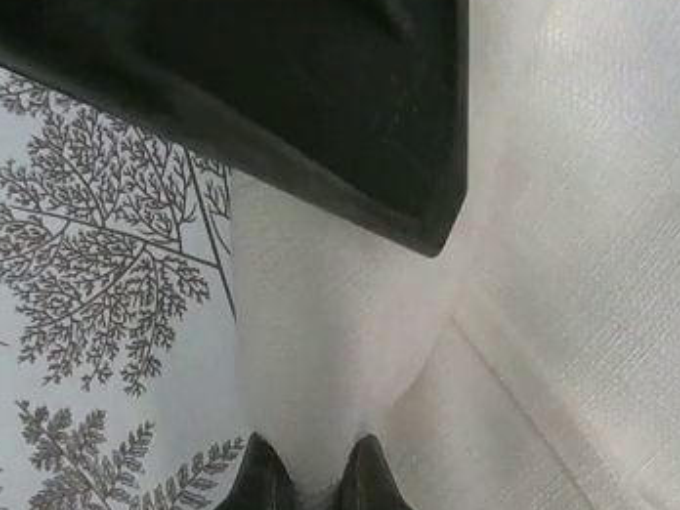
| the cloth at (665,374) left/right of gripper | Right |
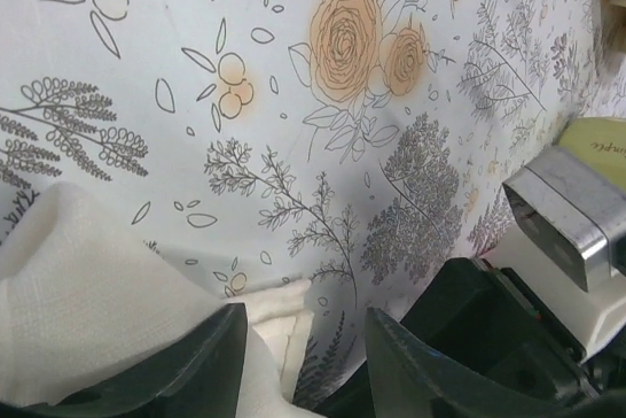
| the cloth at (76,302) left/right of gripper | Left |
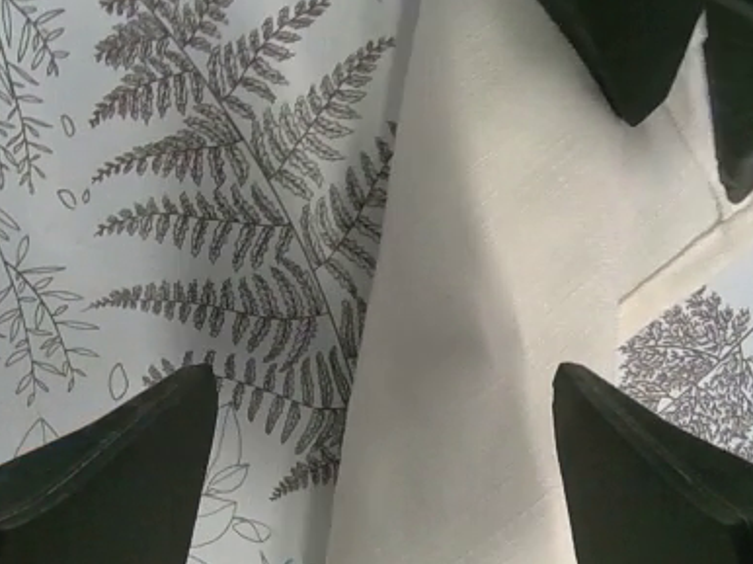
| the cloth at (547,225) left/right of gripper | Right |
